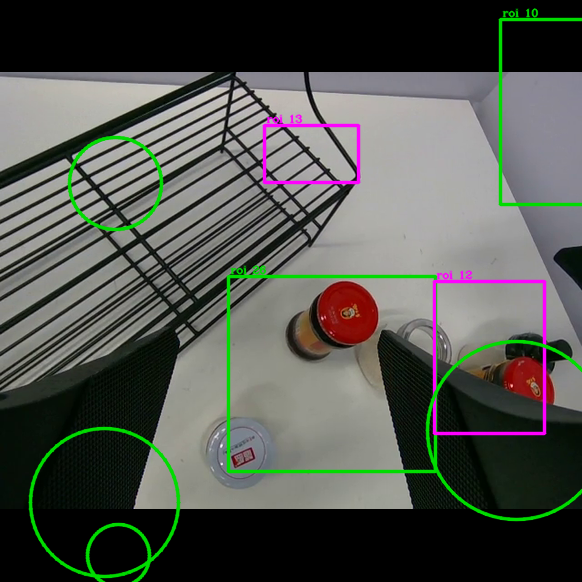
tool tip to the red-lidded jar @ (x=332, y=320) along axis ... 12.1 cm.
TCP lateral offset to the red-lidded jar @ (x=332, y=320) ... Right by 4.6 cm.
